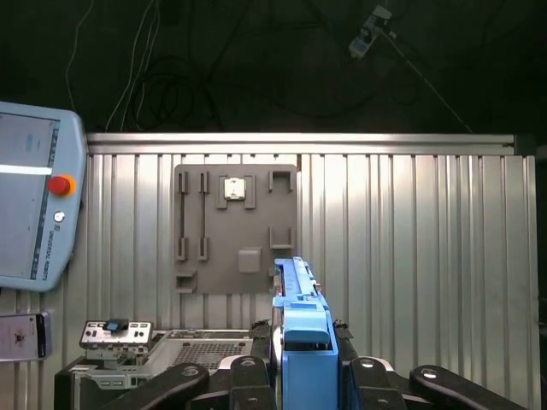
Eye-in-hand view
- Distance between the table at <411, 256> and the disk at <304, 337> please
Use cm. Just the number.
= 50.4
- Give me the depth of the table at <411, 256>. Use cm. Just the number.
= 58.1
- Looking at this photo, what's the depth of the surface at <438, 278> in cm? Just the number.
= 58.0
- camera to the disk at <304, 337> distance pls
Use cm. Just the number.
= 13.1
- Estimate the distance between the camera and the surface at <200, 304>. Use cm. Just the number.
= 57.2
- Checking: how far is the surface at <367, 165> from my camera right now in cm? Just the number.
= 58.5
